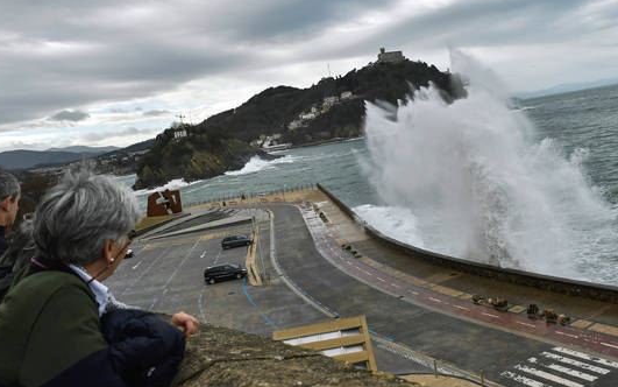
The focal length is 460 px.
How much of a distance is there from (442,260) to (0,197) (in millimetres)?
25535

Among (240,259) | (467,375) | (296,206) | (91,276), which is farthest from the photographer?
(296,206)

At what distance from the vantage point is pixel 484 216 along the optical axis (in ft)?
107

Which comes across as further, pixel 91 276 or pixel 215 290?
pixel 215 290

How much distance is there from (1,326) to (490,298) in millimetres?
22126

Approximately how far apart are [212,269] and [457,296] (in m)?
17.4

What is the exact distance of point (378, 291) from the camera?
83.9 ft

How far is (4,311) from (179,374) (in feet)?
4.05

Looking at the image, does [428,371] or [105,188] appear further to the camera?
[428,371]

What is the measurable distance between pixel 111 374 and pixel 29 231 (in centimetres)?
214

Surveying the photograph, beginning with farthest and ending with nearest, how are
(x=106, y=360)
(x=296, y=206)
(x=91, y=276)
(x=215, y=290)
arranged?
(x=296, y=206), (x=215, y=290), (x=91, y=276), (x=106, y=360)

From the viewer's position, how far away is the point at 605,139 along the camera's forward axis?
72378 millimetres

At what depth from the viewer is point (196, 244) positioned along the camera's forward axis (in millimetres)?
49063

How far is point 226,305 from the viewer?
27.6m

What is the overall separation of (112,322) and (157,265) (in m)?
41.4

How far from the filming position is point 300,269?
3263 cm

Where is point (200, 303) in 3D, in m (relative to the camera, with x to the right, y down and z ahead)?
(-6.52, 6.66, 28.83)

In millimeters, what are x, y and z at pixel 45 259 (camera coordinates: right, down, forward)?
(-1321, 328, 2432)

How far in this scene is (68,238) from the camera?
2471 mm

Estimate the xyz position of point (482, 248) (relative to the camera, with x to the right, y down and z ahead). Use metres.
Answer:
(12.13, 3.85, 31.49)

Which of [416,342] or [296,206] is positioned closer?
[416,342]

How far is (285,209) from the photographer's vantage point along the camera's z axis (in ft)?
198

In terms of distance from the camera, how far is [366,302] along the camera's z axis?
24227mm
